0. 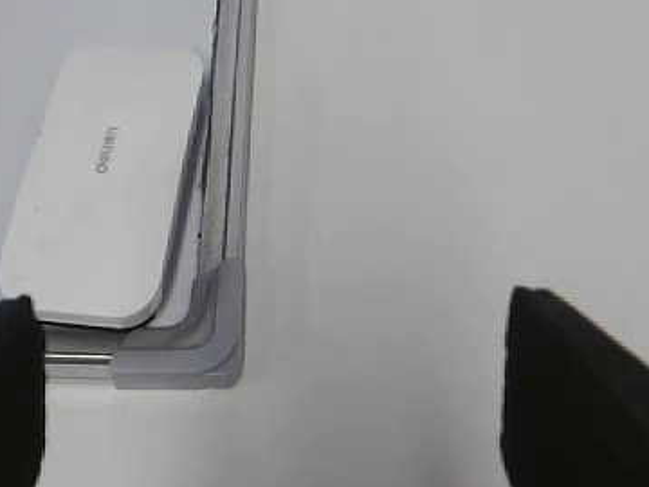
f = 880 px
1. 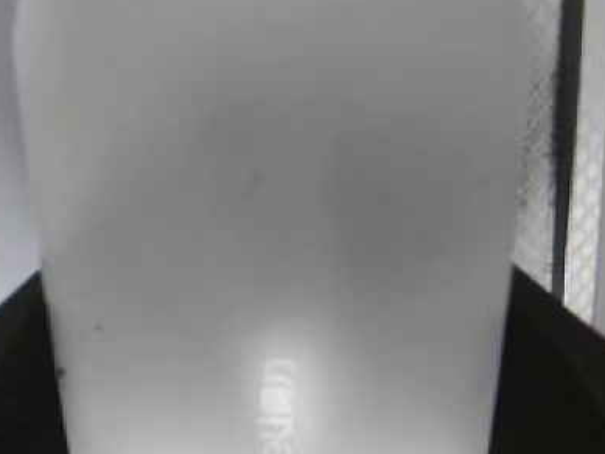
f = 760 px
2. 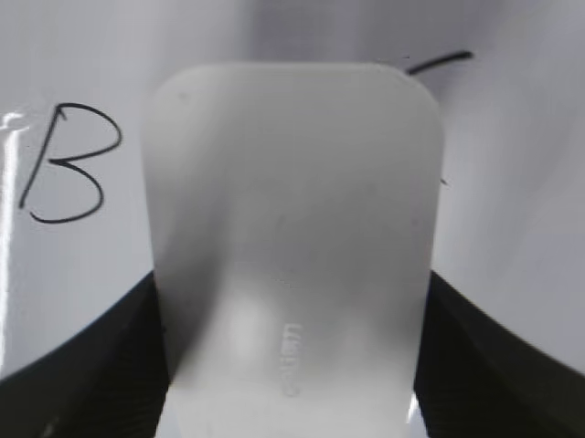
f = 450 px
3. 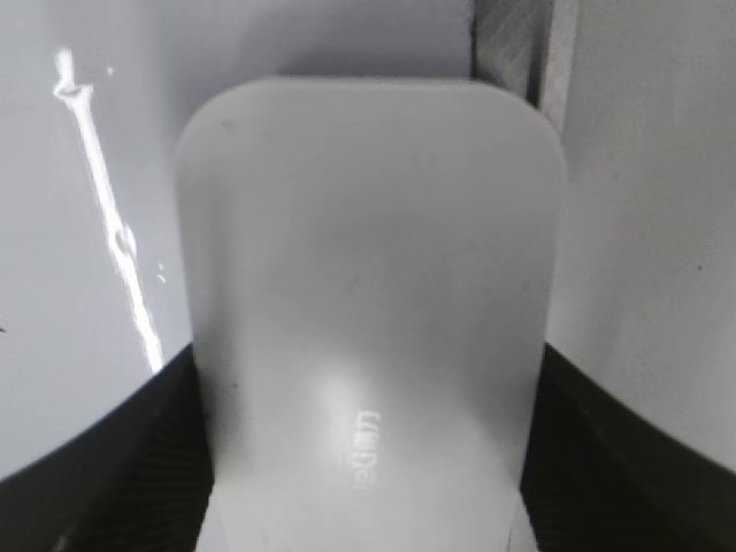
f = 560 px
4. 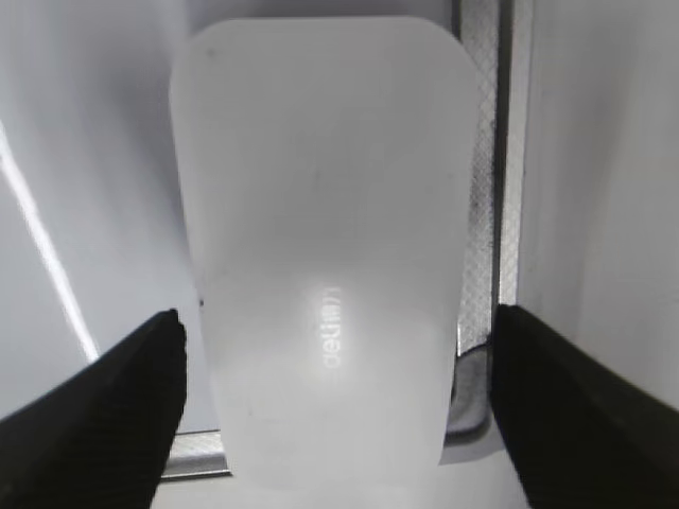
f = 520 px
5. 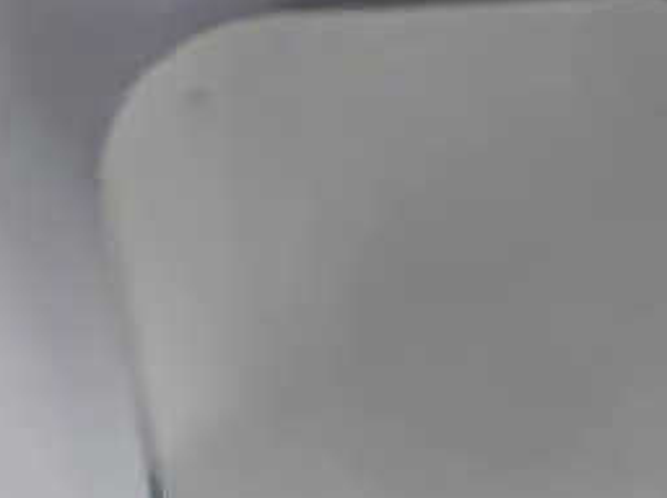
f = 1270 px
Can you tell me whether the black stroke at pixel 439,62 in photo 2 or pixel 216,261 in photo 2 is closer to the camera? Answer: Pixel 216,261 in photo 2
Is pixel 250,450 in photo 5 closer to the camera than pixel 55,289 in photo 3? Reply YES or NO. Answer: YES
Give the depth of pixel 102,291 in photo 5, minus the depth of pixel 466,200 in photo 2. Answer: -3.5 centimeters
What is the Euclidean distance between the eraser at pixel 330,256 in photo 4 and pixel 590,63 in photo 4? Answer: 8.8 centimeters
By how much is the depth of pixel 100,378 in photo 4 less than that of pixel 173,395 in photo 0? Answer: 25.3 centimeters
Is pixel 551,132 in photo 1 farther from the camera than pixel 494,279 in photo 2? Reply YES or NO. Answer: NO
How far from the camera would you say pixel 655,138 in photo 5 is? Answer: 10.6 centimeters
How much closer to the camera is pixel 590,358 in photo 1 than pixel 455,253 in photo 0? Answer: 29.1 centimeters
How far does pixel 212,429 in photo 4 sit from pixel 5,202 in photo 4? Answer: 9.6 centimeters
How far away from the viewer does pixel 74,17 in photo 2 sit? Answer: 17.2 centimeters
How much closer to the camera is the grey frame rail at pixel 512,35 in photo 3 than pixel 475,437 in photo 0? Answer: 23.5 centimeters
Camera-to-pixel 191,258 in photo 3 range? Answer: 9.8 centimeters
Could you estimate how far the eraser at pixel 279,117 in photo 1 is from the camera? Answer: 9.1 centimeters
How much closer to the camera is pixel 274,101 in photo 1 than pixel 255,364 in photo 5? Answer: 2.5 centimeters
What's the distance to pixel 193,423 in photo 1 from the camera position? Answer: 11.0 centimeters
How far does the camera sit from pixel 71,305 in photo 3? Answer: 15.1 centimeters
